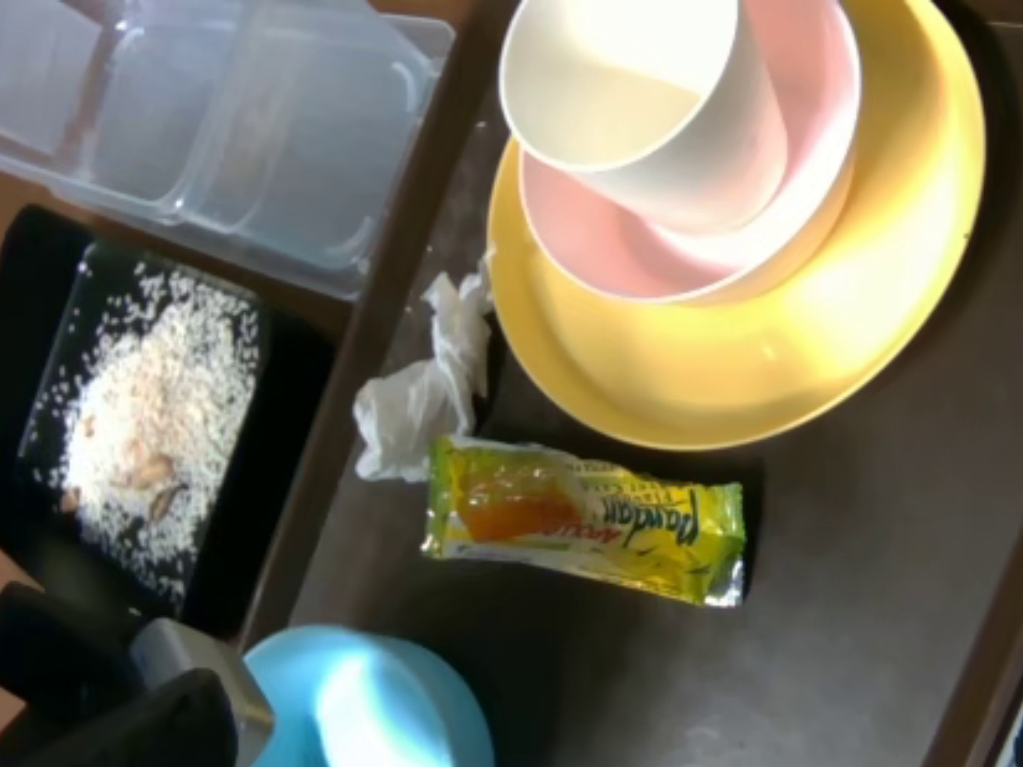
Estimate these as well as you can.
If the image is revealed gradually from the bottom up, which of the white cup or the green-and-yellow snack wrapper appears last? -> the white cup
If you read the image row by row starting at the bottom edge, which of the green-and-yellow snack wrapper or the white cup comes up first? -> the green-and-yellow snack wrapper
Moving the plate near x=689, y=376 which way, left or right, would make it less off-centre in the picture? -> left
